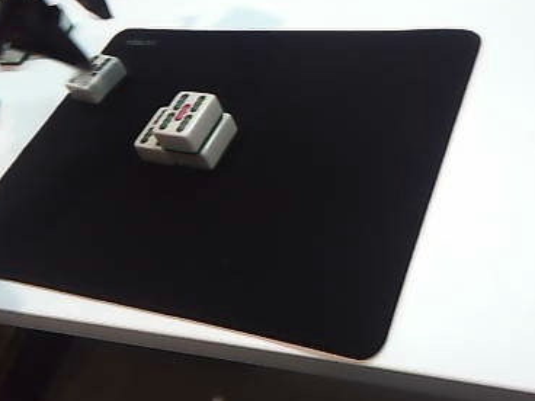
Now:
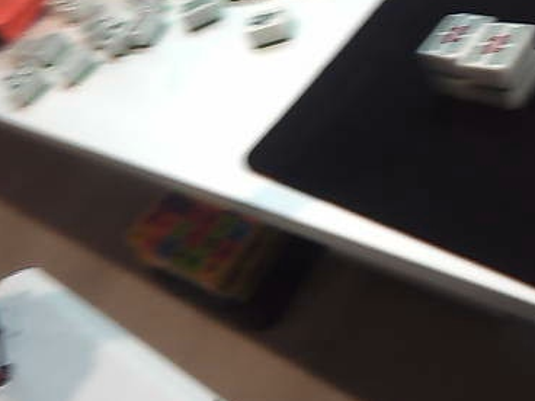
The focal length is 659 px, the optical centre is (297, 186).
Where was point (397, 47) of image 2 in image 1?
[100, 121]
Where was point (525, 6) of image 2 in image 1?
[218, 75]
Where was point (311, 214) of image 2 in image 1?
[22, 298]
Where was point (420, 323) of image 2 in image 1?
[183, 389]
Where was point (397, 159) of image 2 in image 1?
[107, 229]
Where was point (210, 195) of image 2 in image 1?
out of view
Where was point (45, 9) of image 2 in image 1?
out of view
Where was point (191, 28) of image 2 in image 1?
out of view
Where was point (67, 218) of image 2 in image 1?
out of view
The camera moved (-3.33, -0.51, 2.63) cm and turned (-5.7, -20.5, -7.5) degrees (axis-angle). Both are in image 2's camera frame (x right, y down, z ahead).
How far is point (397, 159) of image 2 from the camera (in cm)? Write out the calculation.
Match in image 1: (107, 229)
Lens distortion: small
Corrected for the turn = (107, 229) rotated by (5.7, 20.5, 7.5) degrees = (348, 153)
Disparity in x = 348 - 397 = -49 px
Pixels from centre = 348 - 297 = 51 px
Depth = (focal length · move right - pixels from centre · move ahead) / disparity = (659 · (-3.33) - 51 · 2.63) / (-49) = (-2194.47 - 134.13) / (-49) = -2328.6 / (-49) = 47.5 cm
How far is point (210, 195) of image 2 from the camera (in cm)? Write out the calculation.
Match in image 1: out of view, so can't triangulate
Estimated depth ≈ 56.7 cm
